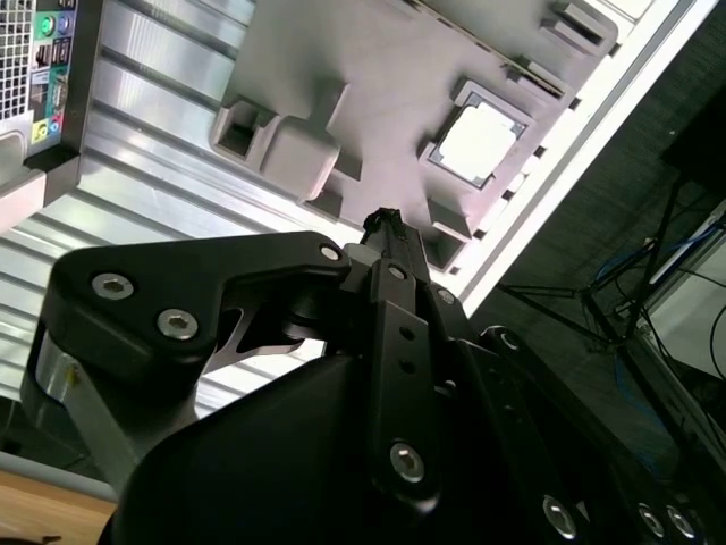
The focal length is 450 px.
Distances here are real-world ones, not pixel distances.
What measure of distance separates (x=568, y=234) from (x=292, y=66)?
1.185 m

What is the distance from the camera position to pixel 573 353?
1.520 metres

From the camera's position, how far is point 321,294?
114 millimetres

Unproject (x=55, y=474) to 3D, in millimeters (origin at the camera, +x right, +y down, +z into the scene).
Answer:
(-589, 394, 853)

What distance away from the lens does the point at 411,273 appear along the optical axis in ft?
0.423

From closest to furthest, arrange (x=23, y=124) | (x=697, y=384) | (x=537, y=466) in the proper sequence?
(x=537, y=466) < (x=23, y=124) < (x=697, y=384)

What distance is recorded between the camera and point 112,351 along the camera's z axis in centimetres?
7.1

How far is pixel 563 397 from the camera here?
4.23 inches

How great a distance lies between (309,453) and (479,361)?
0.147ft

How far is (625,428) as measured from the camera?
1.715m

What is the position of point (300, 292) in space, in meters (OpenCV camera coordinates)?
(-0.015, 0.006, 0.111)

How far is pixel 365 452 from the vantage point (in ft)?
0.214

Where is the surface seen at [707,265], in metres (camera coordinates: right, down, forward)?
(0.919, -0.010, 1.181)

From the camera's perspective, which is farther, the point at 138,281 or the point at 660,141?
the point at 660,141

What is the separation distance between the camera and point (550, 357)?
1.534 metres

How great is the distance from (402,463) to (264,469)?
2.0 centimetres

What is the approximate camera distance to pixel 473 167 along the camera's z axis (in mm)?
324

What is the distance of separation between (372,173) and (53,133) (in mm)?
230

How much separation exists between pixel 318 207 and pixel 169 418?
26.0 cm

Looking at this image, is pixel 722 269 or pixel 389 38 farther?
pixel 722 269

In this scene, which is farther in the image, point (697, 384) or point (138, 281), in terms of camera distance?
point (697, 384)

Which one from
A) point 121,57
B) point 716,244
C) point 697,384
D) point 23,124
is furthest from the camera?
point 697,384

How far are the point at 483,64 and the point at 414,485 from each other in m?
0.302
